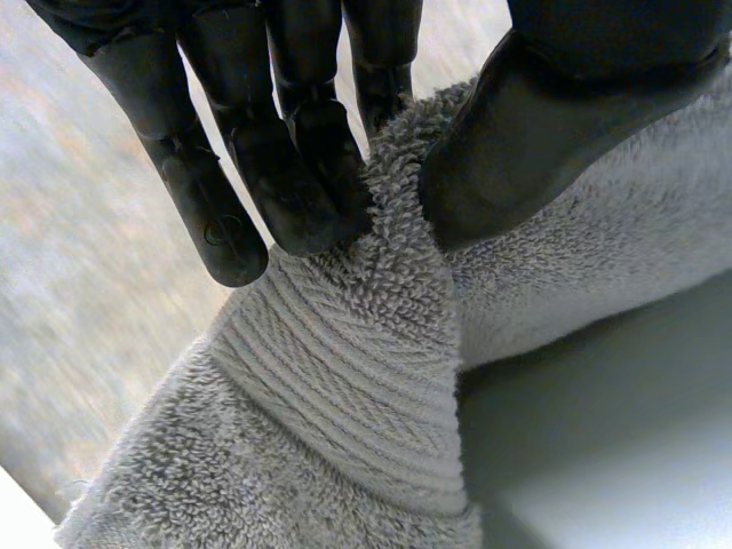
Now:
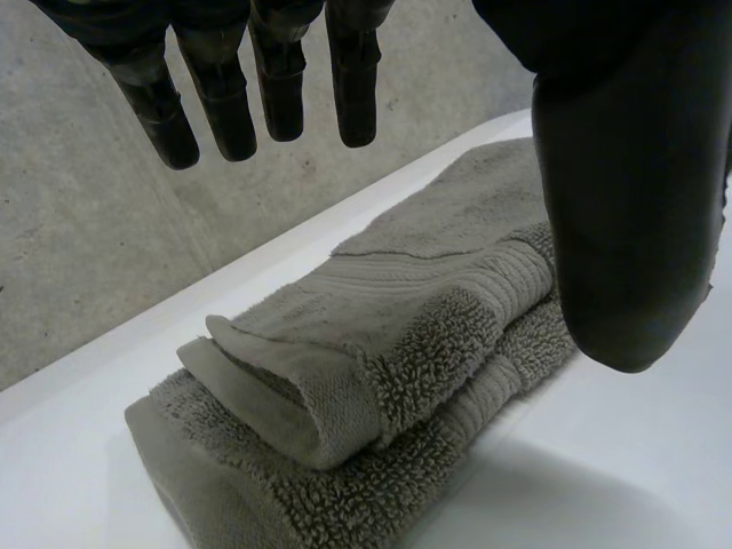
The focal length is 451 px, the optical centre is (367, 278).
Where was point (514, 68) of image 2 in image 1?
out of view
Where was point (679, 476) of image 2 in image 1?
out of view
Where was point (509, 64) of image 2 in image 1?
out of view
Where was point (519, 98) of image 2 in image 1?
out of view
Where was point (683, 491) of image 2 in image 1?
out of view
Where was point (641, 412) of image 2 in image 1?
out of view
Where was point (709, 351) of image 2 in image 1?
out of view
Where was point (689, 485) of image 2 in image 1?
out of view
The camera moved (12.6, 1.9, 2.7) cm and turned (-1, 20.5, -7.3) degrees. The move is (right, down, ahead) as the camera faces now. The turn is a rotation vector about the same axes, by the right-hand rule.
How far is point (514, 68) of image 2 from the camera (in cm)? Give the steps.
In image 1: out of view, so can't triangulate
Depth ≈ 97.5 cm
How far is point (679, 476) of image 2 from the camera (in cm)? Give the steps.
In image 1: out of view, so can't triangulate
Depth ≈ 16.5 cm
